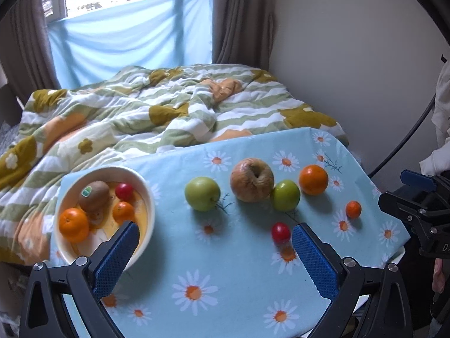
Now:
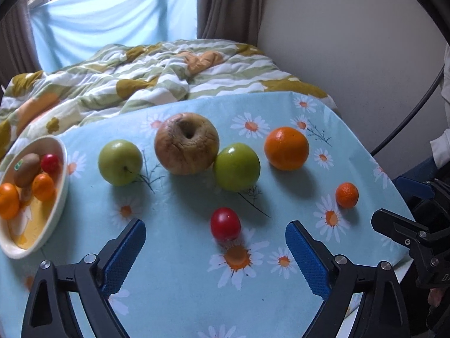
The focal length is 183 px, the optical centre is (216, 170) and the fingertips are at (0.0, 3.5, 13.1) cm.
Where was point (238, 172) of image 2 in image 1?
[289, 199]
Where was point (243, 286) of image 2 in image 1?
[293, 272]
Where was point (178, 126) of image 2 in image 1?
[251, 170]
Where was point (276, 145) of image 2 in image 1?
[307, 179]
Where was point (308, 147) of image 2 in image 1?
[328, 178]
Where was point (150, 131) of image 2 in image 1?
[213, 166]
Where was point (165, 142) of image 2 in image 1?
[244, 181]
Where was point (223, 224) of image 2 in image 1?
[281, 233]
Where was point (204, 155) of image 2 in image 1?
[268, 189]
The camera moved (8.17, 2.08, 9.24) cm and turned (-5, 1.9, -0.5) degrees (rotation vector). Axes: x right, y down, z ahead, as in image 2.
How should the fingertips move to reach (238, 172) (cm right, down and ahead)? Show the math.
Same point in image 1: (289, 199)
Lens distortion: too large to triangulate
Depth by eye ≈ 17.9 cm
Right of the camera = (x - centre x) · depth / focal length = (238 - 216) · 17.9 / 183 = 2.2 cm
Down from the camera = (y - centre y) · depth / focal length = (172 - 170) · 17.9 / 183 = 0.2 cm
Offset = (right, down, depth) - fingertips = (2.2, 0.2, 17.9) - (0.0, 3.5, 13.1) = (2.2, -3.3, 4.8) cm
Between the fingers? no
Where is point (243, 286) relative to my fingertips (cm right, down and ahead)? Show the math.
Same point in image 1: (293, 272)
Lens distortion: too large to triangulate
Depth by eye ≈ 15.4 cm
Right of the camera ≈ 2.7 cm
Down from the camera ≈ 11.5 cm
Offset = (right, down, depth) - fingertips = (2.7, 11.5, 15.4) - (0.0, 3.5, 13.1) = (2.7, 8.0, 2.3) cm
Between the fingers? no
